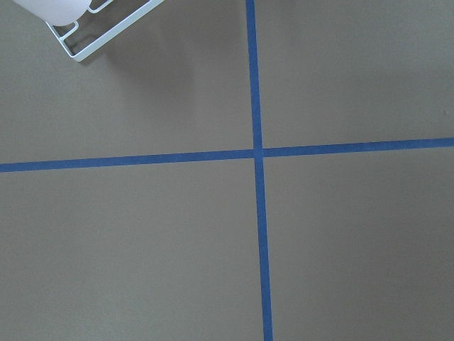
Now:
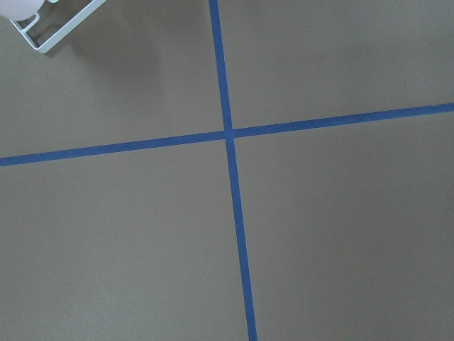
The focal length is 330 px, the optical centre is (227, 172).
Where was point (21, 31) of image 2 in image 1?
[59, 39]
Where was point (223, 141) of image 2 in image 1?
[252, 159]
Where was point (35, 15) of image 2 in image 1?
[74, 23]
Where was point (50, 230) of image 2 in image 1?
[67, 240]
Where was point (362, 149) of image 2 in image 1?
[398, 177]
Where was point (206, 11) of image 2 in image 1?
[244, 29]
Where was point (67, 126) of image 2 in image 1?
[94, 134]
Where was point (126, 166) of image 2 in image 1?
[150, 179]
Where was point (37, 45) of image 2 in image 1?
[73, 53]
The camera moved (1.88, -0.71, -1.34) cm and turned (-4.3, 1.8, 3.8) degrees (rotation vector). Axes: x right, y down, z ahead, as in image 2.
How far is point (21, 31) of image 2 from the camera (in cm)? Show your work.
Match in image 1: (59, 39)
Lens distortion: small
Corrected for the turn = (59, 39) rotated by (4.3, -1.8, -3.8) degrees = (30, 19)
Disparity in y = 19 − 31 = -12 px
Pixels from centre = 19 − 172 = -153 px
Depth = (focal length × move down − pixels from centre × move ahead) ÷ disparity = (330 × (-0.71) − (-153) × (-1.34)) ÷ (-12) = (-234.3 − 205.02) ÷ (-12) = -439.32 ÷ (-12) = 36.6 cm
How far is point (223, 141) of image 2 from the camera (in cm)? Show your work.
Match in image 1: (252, 159)
Lens distortion: small
Corrected for the turn = (252, 159) rotated by (4.3, -1.8, -3.8) degrees = (240, 133)
Disparity in x = 240 − 223 = 17 px
Pixels from centre = 240 − 227 = 13 px
Depth = (focal length × move right − pixels from centre × move ahead) ÷ disparity = (330 × 1.88 − 13 × (-1.34)) ÷ 17 = (620.4 − (-17.42)) ÷ 17 = 637.82 ÷ 17 = 37.5 cm
